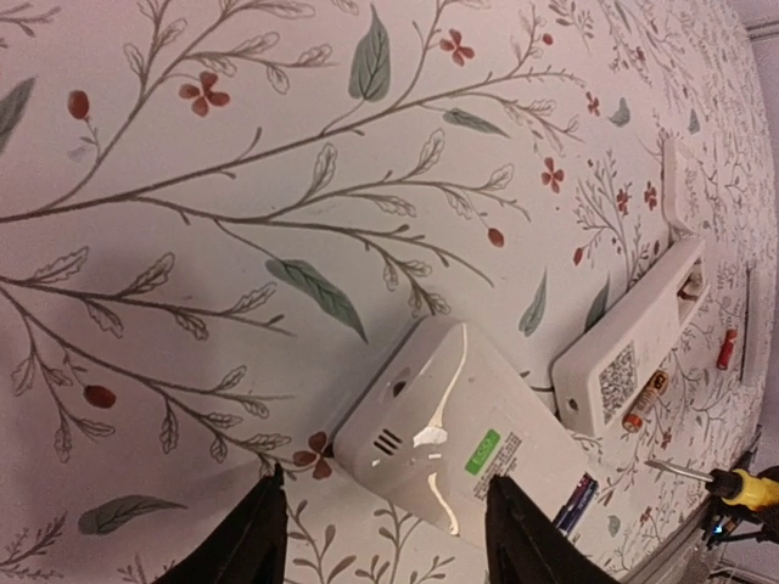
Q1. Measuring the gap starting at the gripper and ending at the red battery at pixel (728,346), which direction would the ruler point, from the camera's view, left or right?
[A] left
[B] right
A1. [B]

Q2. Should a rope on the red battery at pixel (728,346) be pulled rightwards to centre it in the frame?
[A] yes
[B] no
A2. [B]

